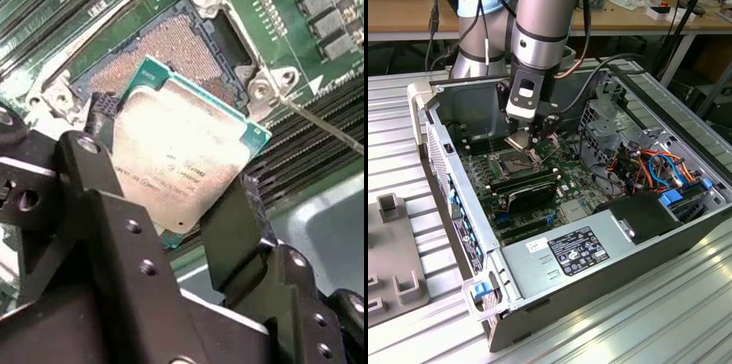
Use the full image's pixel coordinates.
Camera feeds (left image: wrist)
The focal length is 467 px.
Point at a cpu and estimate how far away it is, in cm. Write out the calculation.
Location: (185, 144)
Endpoints: (115, 115), (226, 187)
Size in the image = √((226 − 115)² + (187 − 115)²) = 132 px
Actual size ≈ 4.4 cm
Depth = focal length × actual size ÷ size in the image = 467 × 4.4 ÷ 132 = 15.6 cm
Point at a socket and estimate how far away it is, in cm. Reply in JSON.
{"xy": [169, 50], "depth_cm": 18.9}
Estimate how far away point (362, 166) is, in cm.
22.5
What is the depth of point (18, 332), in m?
0.067
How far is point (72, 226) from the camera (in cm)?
9.8
